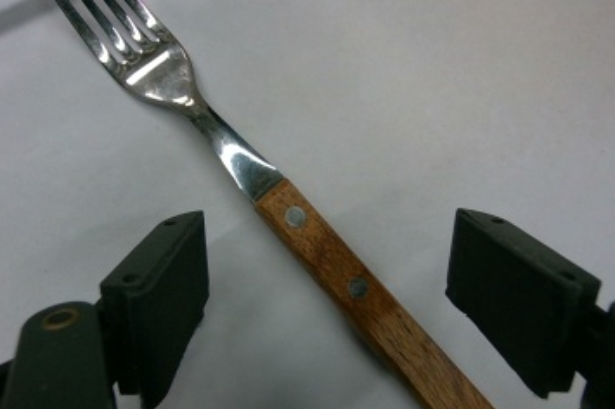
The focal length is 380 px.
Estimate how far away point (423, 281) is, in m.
0.120
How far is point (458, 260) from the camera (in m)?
0.091
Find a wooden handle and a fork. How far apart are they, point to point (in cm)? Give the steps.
Wooden handle: pixel (449, 396), depth ≈ 10.6 cm
Fork: pixel (139, 52), depth ≈ 12.0 cm
Offset across the image ≈ 13.9 cm
Depth offset = 12.0 - 10.6 = 1.4 cm
Distance = √(offset across the image² + depth offset²) = √(13.9² + 1.4²) = 14.0 cm
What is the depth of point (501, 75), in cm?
13.8
